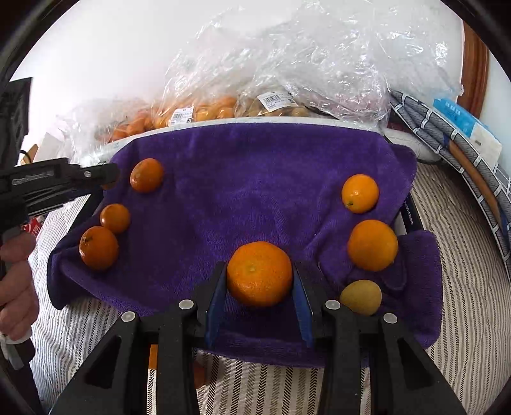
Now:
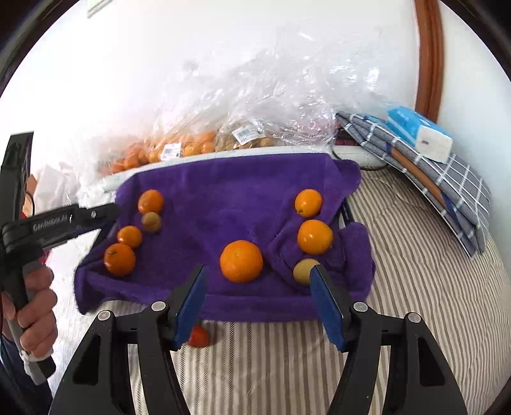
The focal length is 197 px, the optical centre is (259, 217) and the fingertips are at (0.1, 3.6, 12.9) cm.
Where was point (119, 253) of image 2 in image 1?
[95, 240]
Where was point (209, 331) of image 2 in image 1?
[205, 367]
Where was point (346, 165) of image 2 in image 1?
[401, 151]
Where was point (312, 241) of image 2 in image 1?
[370, 250]
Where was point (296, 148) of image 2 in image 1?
[339, 123]
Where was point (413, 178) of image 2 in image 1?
[469, 181]
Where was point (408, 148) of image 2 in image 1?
[468, 145]
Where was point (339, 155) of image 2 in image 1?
[391, 139]
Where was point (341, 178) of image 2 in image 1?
[398, 166]
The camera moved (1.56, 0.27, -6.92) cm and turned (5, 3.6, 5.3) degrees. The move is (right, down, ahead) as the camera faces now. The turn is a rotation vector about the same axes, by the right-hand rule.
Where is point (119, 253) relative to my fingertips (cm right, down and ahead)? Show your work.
Match in image 1: (95, 240)
Lens distortion: too large to triangulate
Depth ≈ 18.4 cm
Right of the camera ≈ -16.3 cm
Down from the camera ≈ 4.2 cm
From the fingertips = (right, down, depth) - fingertips = (-16.3, 4.2, 18.4) - (0.1, 3.6, 12.9) = (-16.4, 0.6, 5.5) cm
Between the fingers? no
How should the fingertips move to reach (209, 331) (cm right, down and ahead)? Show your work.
Match in image 1: (205, 367)
Lens distortion: too large to triangulate
Depth ≈ 15.7 cm
Right of the camera ≈ -4.7 cm
Down from the camera ≈ 10.7 cm
From the fingertips = (right, down, depth) - fingertips = (-4.7, 10.7, 15.7) - (0.1, 3.6, 12.9) = (-4.8, 7.1, 2.8) cm
Between the fingers? no
